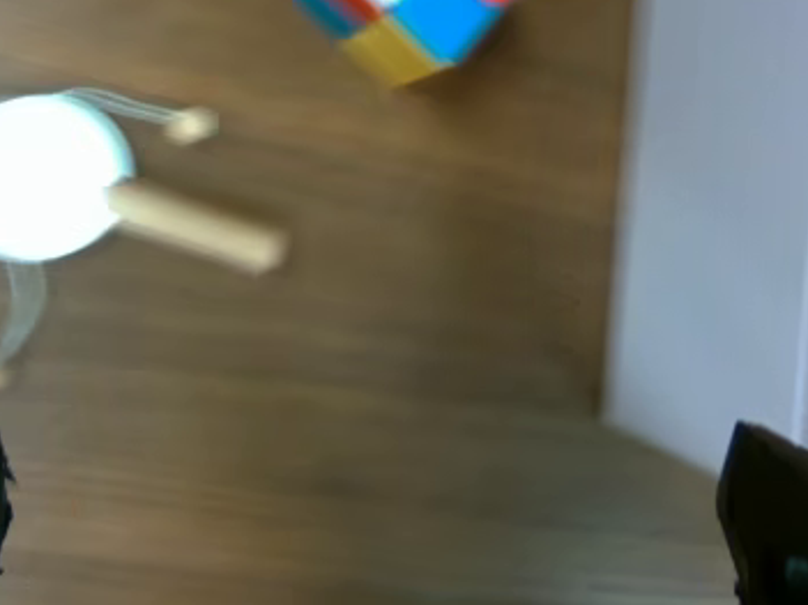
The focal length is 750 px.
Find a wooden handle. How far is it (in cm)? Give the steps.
Pixel: (159, 217)
Edges: (109, 200), (284, 255)
Span in pixels = √((284 − 109)² + (255 − 200)²) = 183 px
Physical span ≈ 5.8 cm
Depth = focal length × physical span ÷ span in pixels = 750 × 5.8 ÷ 183 = 23.8 cm
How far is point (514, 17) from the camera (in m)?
0.290
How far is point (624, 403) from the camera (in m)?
0.298
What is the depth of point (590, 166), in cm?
30.1
